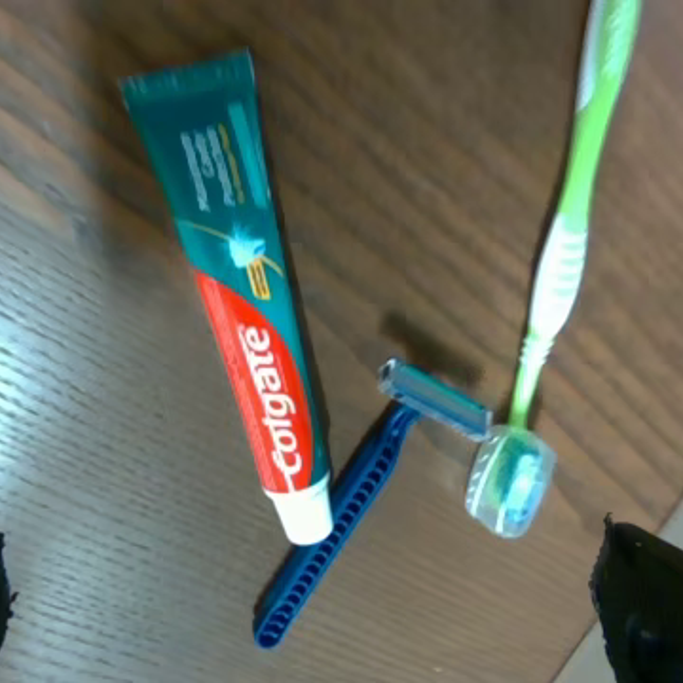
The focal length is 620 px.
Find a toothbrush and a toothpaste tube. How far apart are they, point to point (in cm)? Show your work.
Toothbrush: pixel (611, 29), depth ~ 17.8 cm
Toothpaste tube: pixel (194, 110), depth ~ 15.9 cm
Difference in the image plane ~ 12.3 cm
Depth difference = 17.8 - 15.9 = 1.9 cm
Straight-line distance = sqrt(difference in the image plane**2 + depth difference**2) = sqrt(12.3**2 + 1.9**2) = 12.4 cm
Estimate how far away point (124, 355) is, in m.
0.18
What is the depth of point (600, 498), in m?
0.25
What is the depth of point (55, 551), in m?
0.20
